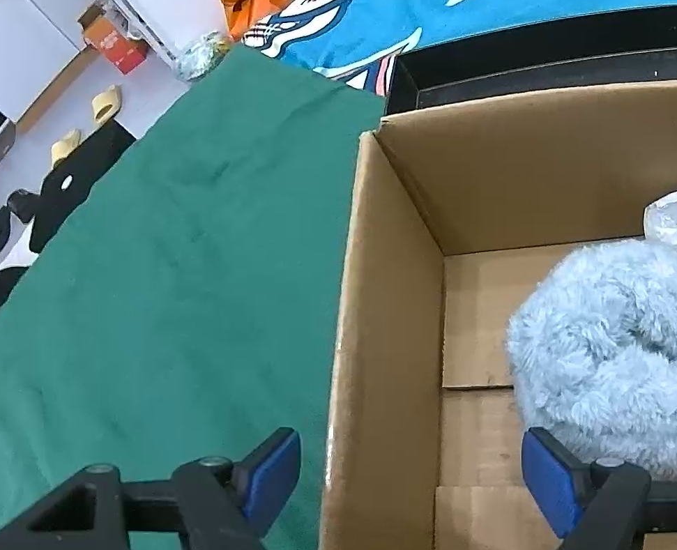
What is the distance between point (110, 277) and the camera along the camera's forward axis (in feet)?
1.390

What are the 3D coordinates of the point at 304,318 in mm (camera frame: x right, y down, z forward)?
(-20, 25, 301)

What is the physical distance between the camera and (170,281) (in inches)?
14.90

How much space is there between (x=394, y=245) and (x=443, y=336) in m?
0.061

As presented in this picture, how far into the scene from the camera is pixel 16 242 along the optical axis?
1.638 m

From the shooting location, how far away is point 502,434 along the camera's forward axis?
0.205 meters

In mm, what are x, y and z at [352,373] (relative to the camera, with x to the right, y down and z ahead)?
(4, 29, 150)

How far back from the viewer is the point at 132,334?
1.230 ft

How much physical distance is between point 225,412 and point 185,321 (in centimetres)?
8.2

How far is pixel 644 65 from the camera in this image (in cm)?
26.1

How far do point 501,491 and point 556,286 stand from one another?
0.091m

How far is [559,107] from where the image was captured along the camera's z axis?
0.164 meters

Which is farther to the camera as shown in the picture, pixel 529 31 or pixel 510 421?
pixel 529 31

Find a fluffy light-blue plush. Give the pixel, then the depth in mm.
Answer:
[621,356], 139 mm

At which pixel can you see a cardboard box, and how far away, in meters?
(391,265), 0.189 meters

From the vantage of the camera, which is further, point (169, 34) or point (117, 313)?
point (169, 34)

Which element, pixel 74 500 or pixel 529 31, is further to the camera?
pixel 529 31

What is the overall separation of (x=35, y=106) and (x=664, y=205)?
2710mm

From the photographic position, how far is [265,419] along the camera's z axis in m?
0.281

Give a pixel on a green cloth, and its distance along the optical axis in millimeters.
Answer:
(140,294), 390 millimeters
